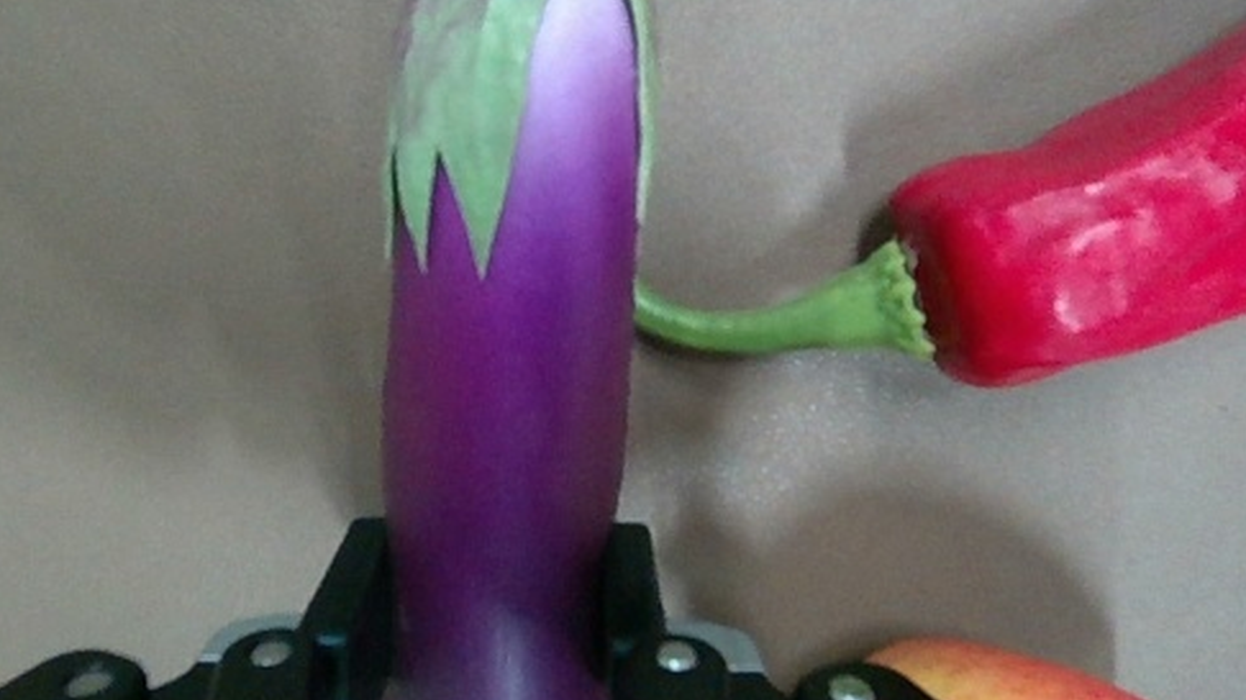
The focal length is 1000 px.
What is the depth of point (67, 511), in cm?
17.1
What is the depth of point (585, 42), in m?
0.115
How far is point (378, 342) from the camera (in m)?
0.165
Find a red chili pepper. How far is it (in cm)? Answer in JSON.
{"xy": [1203, 198], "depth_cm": 12.9}
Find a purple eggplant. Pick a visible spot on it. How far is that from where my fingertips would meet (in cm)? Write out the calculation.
Where the fingertips would meet: at (497, 625), depth ≈ 16.4 cm
Purple eggplant: at (519, 108), depth ≈ 11.4 cm
Forward = object depth − fingertip depth = 11.4 − 16.4 = -5.0 cm
Right of the fingertips ≈ 0.6 cm
Down from the fingertips ≈ -7.8 cm
Distance = √(forward² + right² + down²) = √((-5.0)² + 0.6² + (-7.8)²) = 9.3 cm
